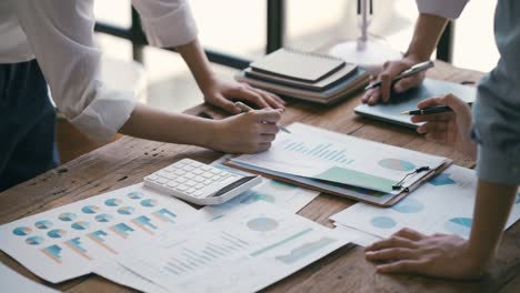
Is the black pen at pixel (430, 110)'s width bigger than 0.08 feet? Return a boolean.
false
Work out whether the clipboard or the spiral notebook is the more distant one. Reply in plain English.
Comparing how far the clipboard and the spiral notebook are from the camera, the farther is the spiral notebook.
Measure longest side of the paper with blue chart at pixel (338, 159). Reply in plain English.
The length of the paper with blue chart at pixel (338, 159) is about 1.0 feet.
